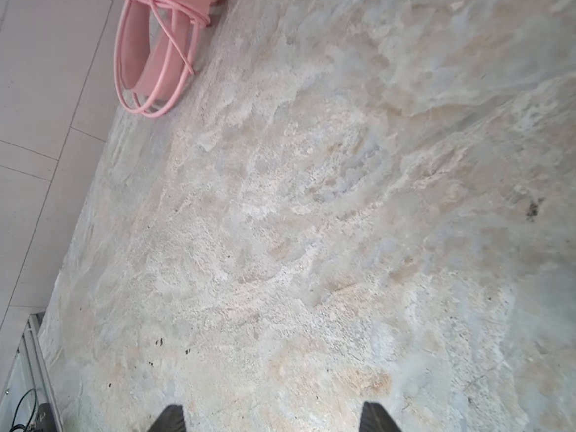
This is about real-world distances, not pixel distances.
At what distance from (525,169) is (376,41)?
0.134 metres

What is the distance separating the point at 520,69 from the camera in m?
0.185

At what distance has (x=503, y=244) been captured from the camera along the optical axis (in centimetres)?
17.0

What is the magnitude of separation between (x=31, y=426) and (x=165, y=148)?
437 millimetres

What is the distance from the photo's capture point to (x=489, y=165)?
0.182m

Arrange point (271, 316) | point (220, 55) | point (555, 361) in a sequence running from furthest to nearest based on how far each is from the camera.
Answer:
point (220, 55) → point (271, 316) → point (555, 361)

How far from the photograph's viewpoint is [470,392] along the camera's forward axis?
16.2 cm

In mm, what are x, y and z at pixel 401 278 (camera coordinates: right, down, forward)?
(65, 35, 196)

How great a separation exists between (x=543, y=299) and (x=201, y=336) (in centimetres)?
24.7

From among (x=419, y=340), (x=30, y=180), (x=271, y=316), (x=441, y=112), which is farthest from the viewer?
(x=30, y=180)

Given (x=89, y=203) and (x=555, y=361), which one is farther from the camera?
(x=89, y=203)

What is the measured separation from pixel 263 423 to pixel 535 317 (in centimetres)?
17.8

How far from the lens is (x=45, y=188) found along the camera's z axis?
573mm

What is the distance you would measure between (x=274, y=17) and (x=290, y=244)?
0.217 m

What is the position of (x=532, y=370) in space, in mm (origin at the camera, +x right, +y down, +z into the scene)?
(108, 64, 151)

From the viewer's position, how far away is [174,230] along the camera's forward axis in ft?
1.185

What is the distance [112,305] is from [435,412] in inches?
15.30

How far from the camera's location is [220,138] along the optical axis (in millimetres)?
344

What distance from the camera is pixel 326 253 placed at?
232 millimetres

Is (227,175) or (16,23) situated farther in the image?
(16,23)

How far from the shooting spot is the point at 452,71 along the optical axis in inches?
8.17

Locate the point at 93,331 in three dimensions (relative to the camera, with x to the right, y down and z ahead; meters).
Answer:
(-0.266, 0.147, 0.433)
